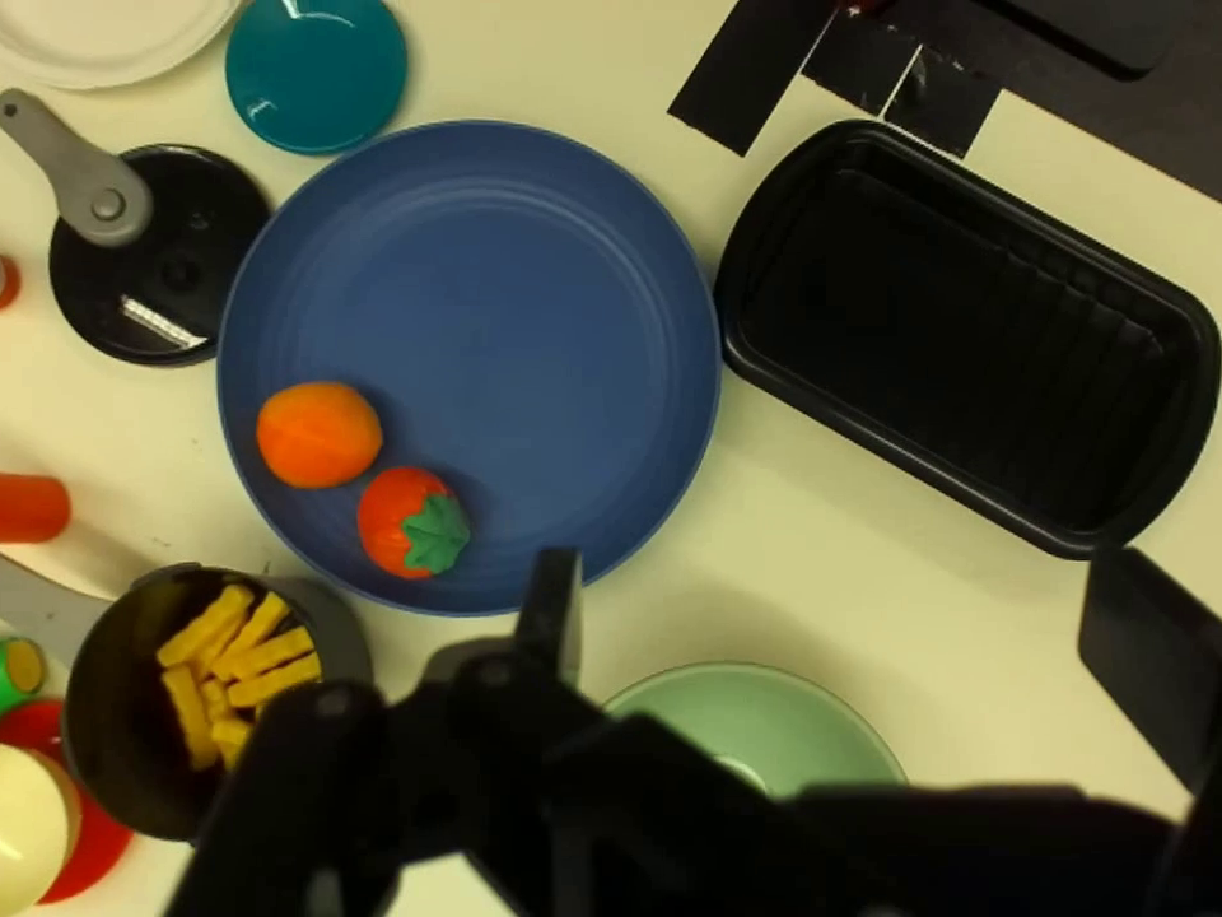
Where should a robot be, left or right of the black tray seen at x=969, y=338, to push it away from the side edge of the picture it's nearest? Answer: right
To put the black tray seen at x=969, y=338 at the image centre by sliding the object itself, should it move right or left? Answer: left
